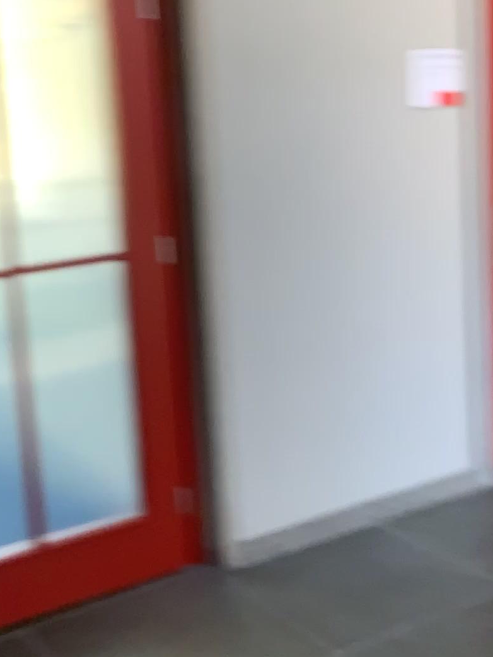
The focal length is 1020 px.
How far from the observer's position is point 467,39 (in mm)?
3799

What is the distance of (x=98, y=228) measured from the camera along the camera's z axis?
318 centimetres

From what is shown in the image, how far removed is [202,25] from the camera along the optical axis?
319cm

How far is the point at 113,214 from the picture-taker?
3194 millimetres

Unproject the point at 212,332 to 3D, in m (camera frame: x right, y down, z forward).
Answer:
(-0.11, 0.01, 3.36)

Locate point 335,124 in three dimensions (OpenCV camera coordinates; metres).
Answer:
(0.31, -0.71, 3.53)

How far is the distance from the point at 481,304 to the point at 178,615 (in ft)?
5.64

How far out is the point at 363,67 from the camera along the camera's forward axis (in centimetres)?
356

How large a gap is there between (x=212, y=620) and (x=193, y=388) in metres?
0.74

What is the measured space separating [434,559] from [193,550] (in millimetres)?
811

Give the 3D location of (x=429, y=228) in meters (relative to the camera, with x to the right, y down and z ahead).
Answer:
(0.68, -0.38, 3.85)

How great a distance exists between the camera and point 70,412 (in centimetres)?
320

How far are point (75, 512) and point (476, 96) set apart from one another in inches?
83.7

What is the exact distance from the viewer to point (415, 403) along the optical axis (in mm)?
3936

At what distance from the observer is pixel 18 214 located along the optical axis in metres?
3.01

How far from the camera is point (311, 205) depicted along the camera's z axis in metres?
3.52
